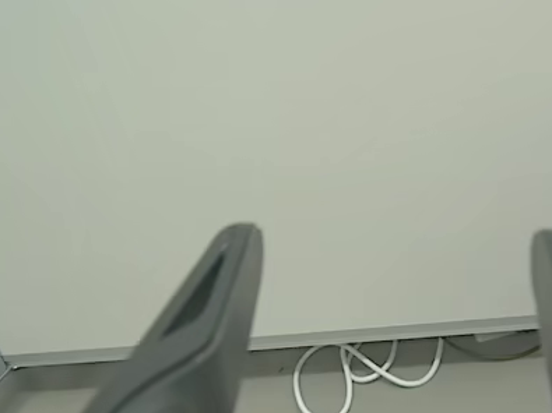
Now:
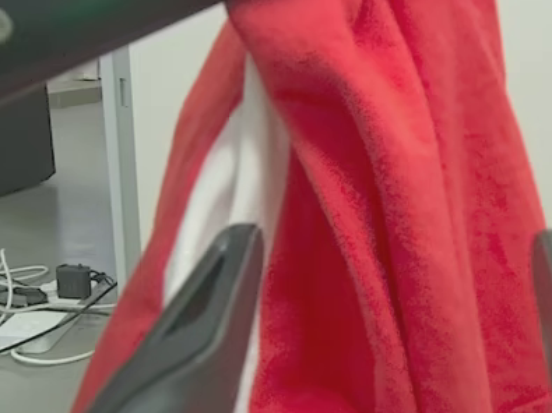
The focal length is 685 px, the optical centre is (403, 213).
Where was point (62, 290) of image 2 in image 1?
out of view
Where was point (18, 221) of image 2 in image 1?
out of view
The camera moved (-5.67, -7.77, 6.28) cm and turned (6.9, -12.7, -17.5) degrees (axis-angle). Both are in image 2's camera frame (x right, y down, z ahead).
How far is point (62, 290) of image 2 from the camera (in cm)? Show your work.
Match in image 1: out of view, so can't triangulate
Depth ≈ 134.1 cm
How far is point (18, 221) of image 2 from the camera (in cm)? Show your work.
Match in image 1: out of view, so can't triangulate
Depth ≈ 181.0 cm
